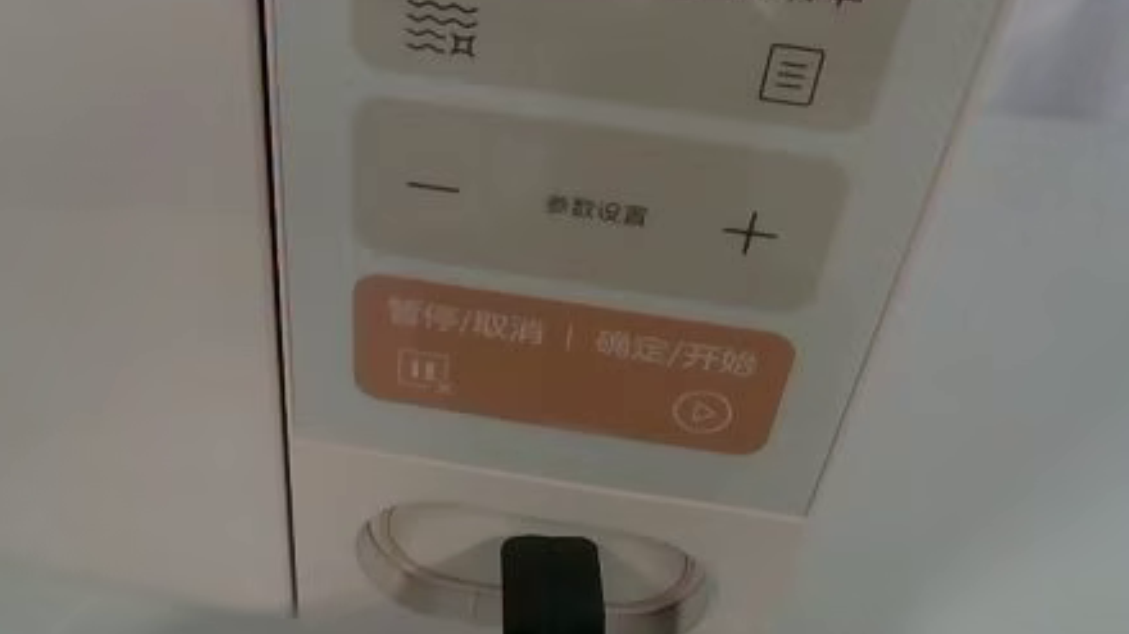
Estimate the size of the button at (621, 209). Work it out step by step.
Real size ≈ 6.2 cm
Edges: (356, 172), (831, 240)
Apparent size = √((831 − 356)² + (240 − 172)²) = 480 px
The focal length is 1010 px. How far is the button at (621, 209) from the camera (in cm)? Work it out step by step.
Depth = focal length × real size / apparent size = 1010 × 6.2 / 480 = 13.0 cm
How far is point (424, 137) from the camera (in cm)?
12.7
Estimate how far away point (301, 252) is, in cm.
14.0
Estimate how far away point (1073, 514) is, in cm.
24.2
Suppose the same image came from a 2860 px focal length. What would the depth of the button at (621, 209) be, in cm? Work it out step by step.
Depth = focal length × real size / apparent size = 2860 × 6.2 / 480 = 36.9 cm
